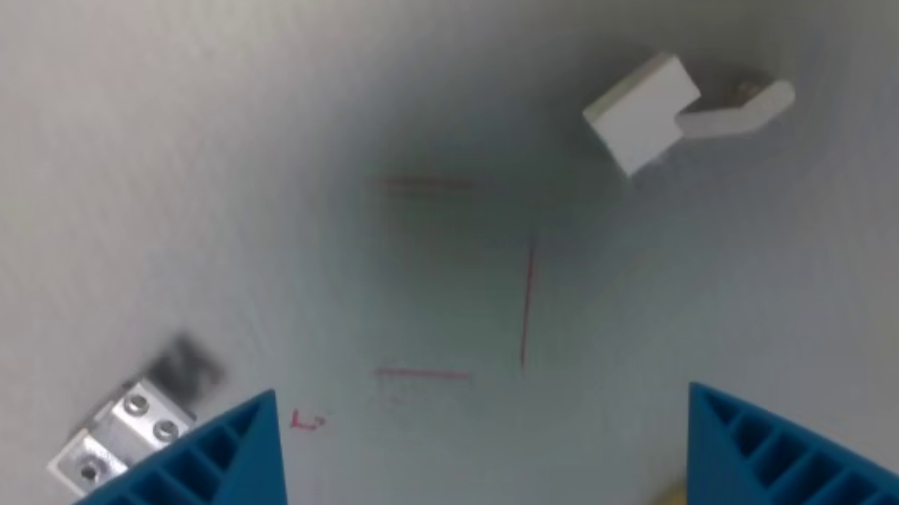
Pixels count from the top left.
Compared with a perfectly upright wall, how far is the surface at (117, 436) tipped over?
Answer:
73°
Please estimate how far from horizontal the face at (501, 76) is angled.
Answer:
0°
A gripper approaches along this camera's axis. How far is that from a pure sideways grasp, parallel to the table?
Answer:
75°
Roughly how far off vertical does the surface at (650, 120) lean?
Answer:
87°
